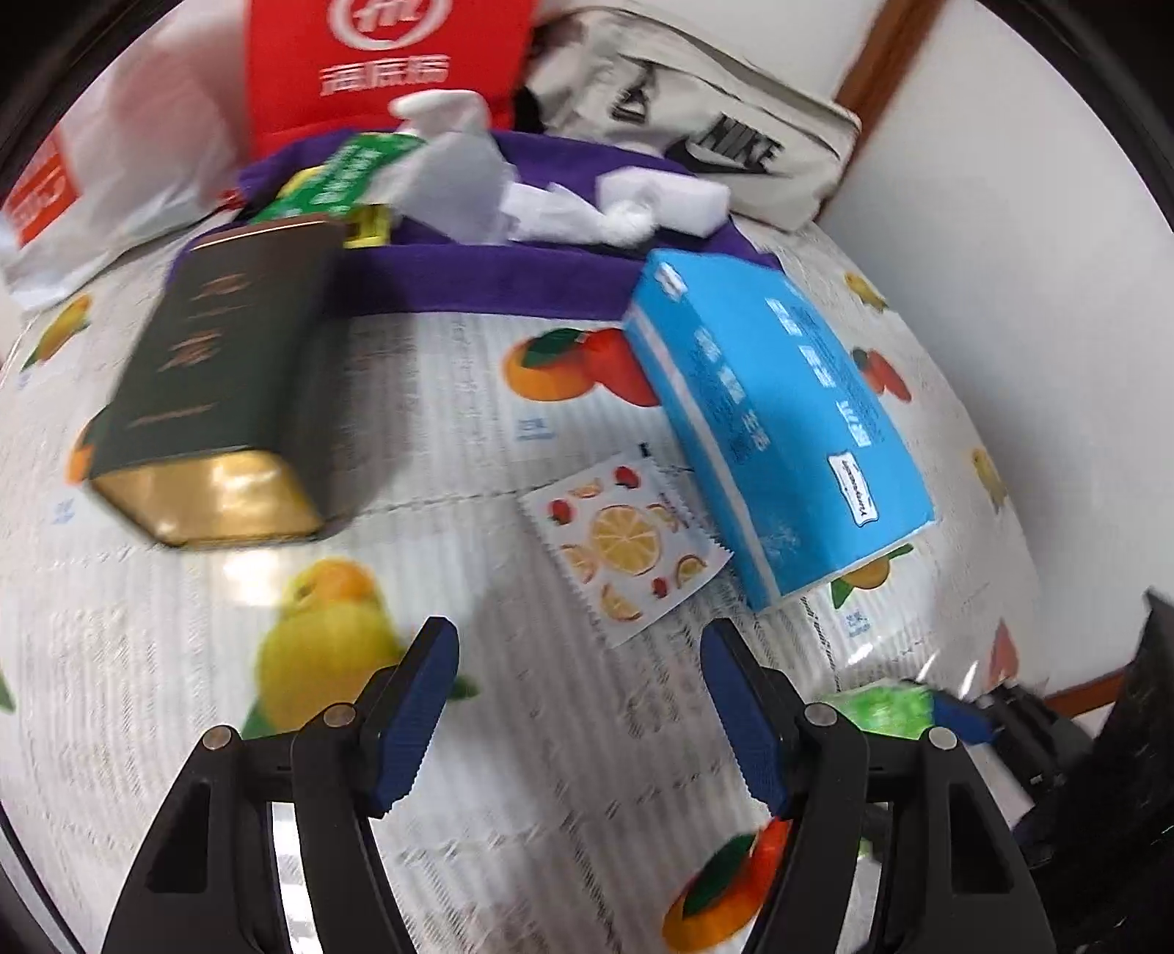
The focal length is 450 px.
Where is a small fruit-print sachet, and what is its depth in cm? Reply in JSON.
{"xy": [621, 534], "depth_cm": 17.1}
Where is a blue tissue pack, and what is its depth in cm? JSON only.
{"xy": [808, 478], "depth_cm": 13.5}
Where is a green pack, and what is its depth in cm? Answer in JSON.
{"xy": [336, 190], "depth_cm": 16.5}
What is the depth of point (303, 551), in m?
0.14
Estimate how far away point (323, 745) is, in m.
0.06
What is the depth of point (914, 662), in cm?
17.7
